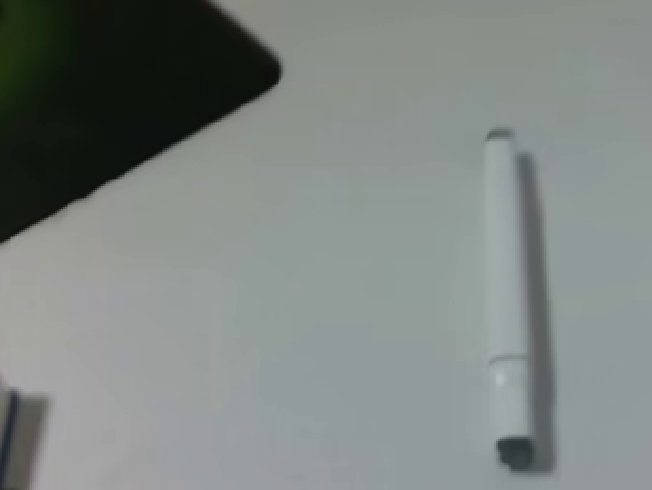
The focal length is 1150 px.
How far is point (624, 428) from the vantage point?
15.92 inches

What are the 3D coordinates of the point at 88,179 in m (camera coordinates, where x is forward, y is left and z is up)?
(0.515, 0.102, 0.028)

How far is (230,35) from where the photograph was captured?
1.848 feet

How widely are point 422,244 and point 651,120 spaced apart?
4.69 inches

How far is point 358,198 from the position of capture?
0.49m

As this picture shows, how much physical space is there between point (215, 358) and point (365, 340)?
0.06m

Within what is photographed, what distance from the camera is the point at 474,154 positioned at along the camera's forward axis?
0.50 meters

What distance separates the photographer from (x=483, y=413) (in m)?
0.42

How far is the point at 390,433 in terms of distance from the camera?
1.369 feet

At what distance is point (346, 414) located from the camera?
425mm

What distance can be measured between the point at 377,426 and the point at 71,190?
180 millimetres

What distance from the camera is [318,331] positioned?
0.45 meters

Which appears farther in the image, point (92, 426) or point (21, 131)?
point (21, 131)

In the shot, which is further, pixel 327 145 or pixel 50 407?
pixel 327 145

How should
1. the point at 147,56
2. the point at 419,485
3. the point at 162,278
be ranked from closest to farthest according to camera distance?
the point at 419,485, the point at 162,278, the point at 147,56

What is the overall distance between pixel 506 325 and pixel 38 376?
180mm

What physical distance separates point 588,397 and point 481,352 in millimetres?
44

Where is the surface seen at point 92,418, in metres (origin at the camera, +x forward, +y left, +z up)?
(0.442, 0.086, -0.065)

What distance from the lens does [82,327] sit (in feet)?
1.54

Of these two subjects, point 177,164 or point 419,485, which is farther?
point 177,164

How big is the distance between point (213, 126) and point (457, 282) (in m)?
0.14

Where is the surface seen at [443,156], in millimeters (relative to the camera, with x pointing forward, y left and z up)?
(502, -51, 39)

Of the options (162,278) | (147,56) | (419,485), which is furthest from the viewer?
(147,56)
